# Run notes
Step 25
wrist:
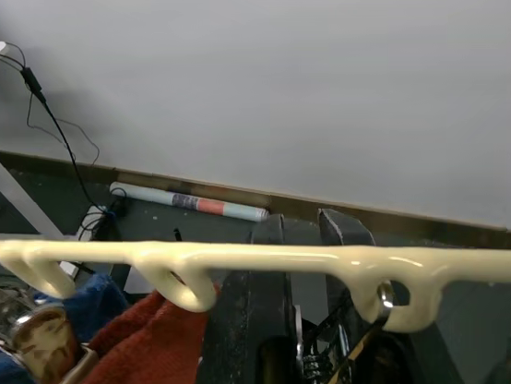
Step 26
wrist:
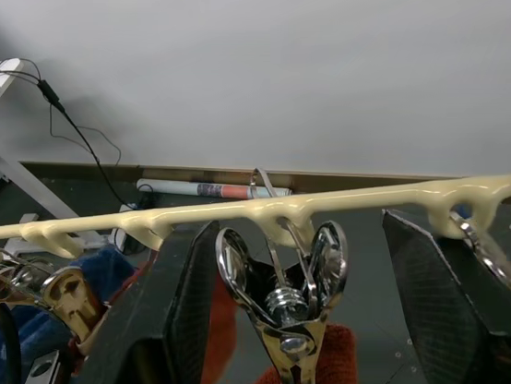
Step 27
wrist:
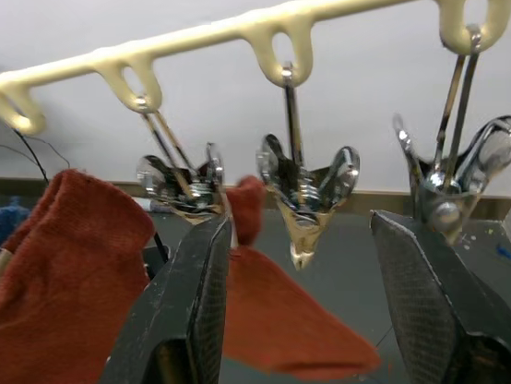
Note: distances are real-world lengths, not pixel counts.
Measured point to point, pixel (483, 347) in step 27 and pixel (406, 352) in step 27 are 0.9 in apart.
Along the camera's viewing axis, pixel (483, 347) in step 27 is 2.3 in out.
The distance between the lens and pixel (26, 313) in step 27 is 6.2 in.
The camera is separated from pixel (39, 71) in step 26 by 41.4 in.
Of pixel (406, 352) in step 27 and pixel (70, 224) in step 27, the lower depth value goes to pixel (406, 352) in step 27.
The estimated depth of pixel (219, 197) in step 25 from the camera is 46.6 in.
